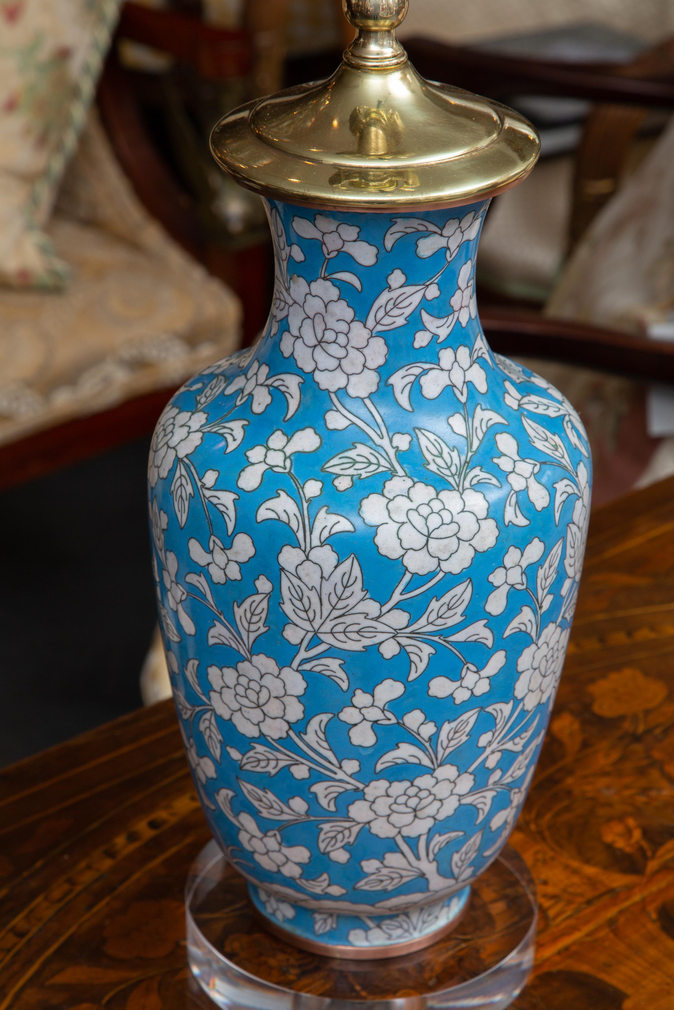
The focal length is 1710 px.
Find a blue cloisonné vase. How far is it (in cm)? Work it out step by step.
Pixel: (366, 580)
Edge pixels: (356, 953), (376, 216)
Apparent span = sqrt((376 - 356)**2 + (953 - 216)**2) = 737 px
Actual span ~ 34.3 cm
Depth = focal length * actual span / apparent span = 1710 * 34.3 / 737 = 79.6 cm
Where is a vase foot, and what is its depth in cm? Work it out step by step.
Pixel: (360, 928)
Edge pixels: (265, 926), (457, 924)
Apparent span = sqrt((457 - 265)**2 + (926 - 924)**2) = 192 px
Actual span ~ 10.3 cm
Depth = focal length * actual span / apparent span = 1710 * 10.3 / 192 = 91.7 cm
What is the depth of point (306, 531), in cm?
76.4
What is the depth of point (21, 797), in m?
1.002
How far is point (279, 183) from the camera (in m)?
0.740
